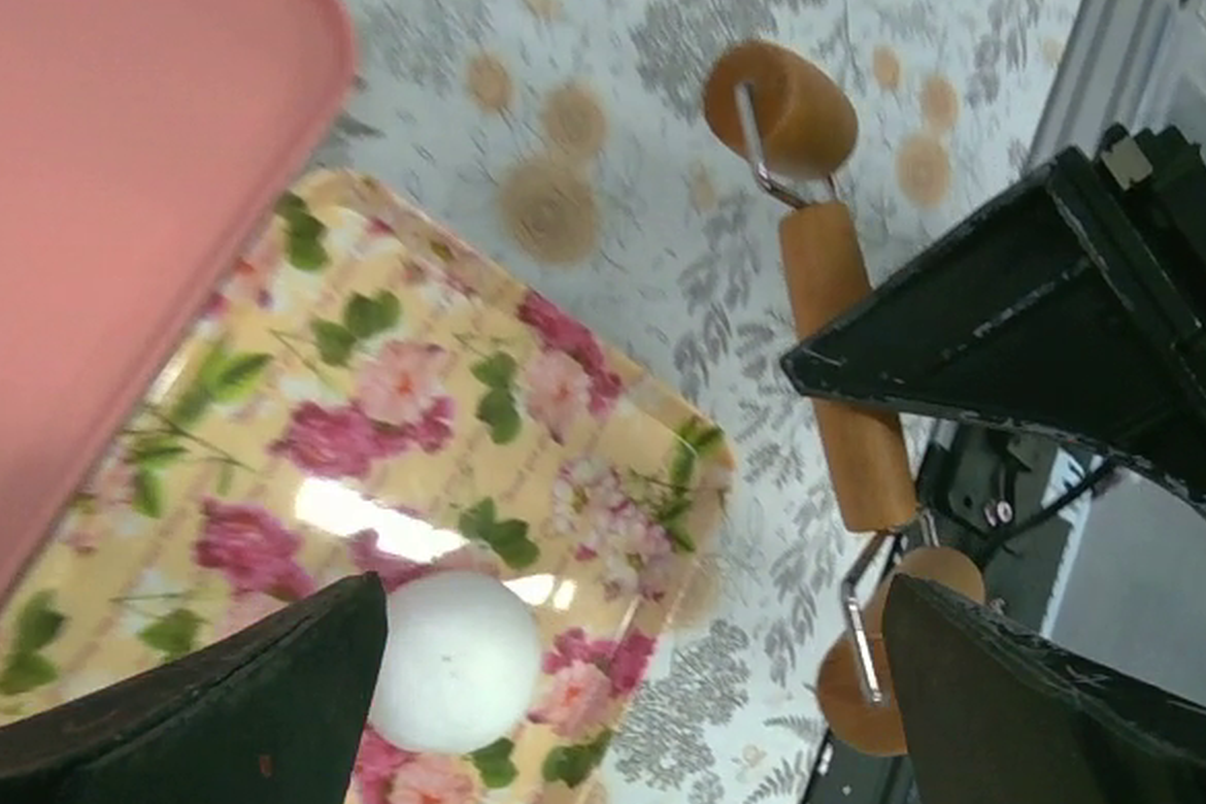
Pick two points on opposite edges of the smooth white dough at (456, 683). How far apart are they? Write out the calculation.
True size: about 6.5 cm
Edge pixels: (445, 752), (474, 573)
Size in the image = sqrt((474 - 445)^2 + (752 - 573)^2) = 181 px
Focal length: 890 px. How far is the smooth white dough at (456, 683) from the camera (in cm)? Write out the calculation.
Distance = focal length * true size / size in the image = 890 * 6.5 / 181 = 32.0 cm
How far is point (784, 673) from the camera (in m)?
0.431
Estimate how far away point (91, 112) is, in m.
0.293
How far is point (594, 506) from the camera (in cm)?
37.9
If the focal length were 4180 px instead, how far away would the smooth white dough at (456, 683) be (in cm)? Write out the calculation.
Distance = focal length * true size / size in the image = 4180 * 6.5 / 181 = 150.1 cm
